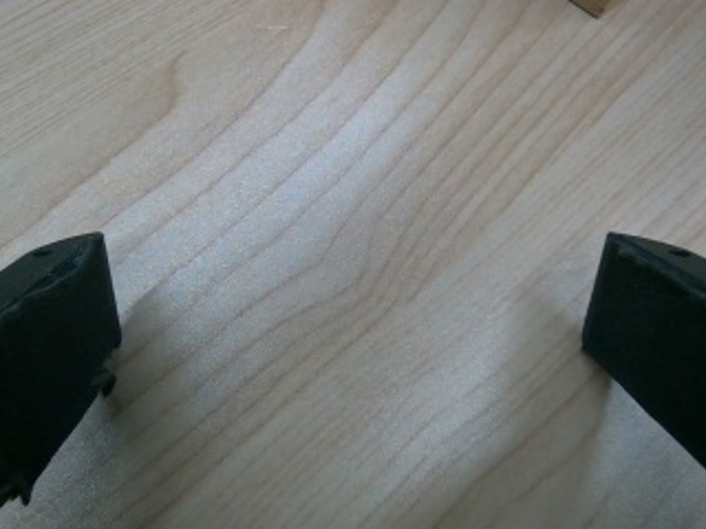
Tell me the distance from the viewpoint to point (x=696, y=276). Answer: I'd say 2.8 in.
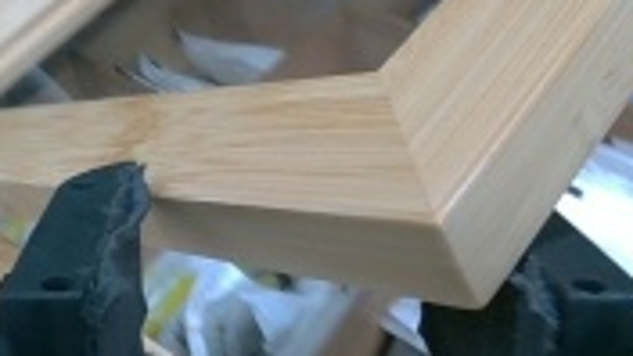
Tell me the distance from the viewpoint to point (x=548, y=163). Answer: I'd say 3.6 in.
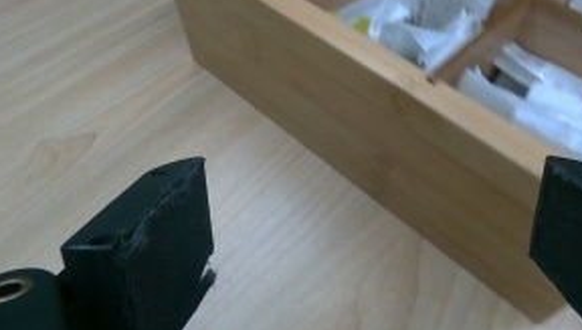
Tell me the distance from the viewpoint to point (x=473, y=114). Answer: I'd say 5.3 in.
